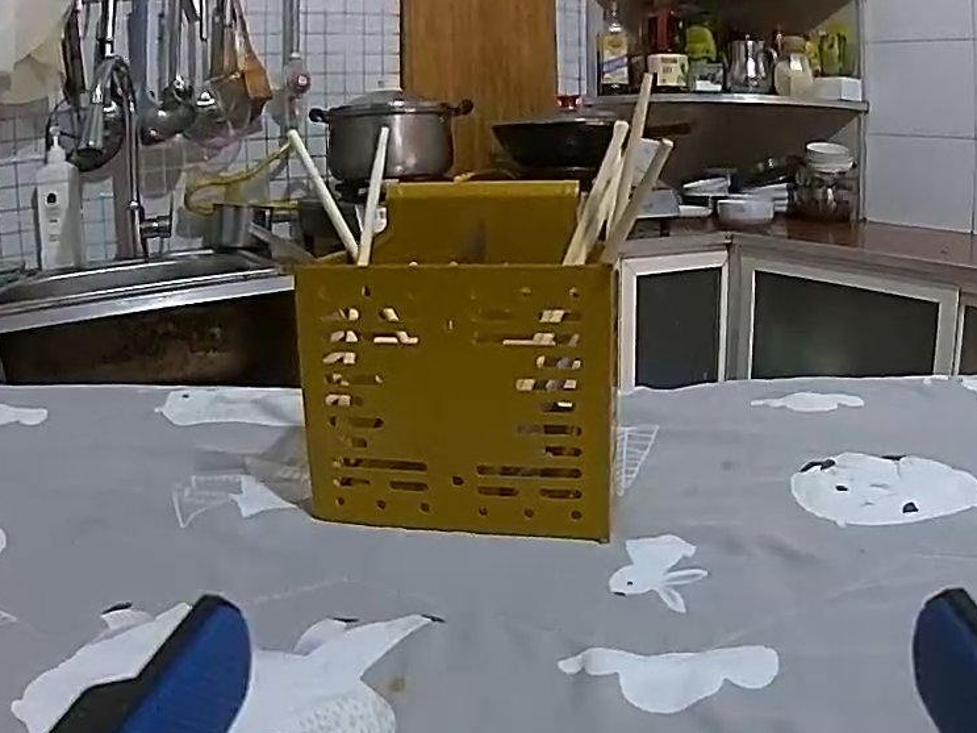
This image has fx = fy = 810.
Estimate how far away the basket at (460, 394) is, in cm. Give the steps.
True size ≈ 15.2 cm
Edges: (304, 398), (614, 402)
Size in pixels = sqrt((614 - 304)^2 + (402 - 398)^2) = 310 px
Depth = focal length * true size / size in pixels = 810 * 15.2 / 310 = 39.7 cm
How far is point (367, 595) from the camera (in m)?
0.33
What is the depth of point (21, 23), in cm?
115.5
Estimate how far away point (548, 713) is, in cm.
25.6
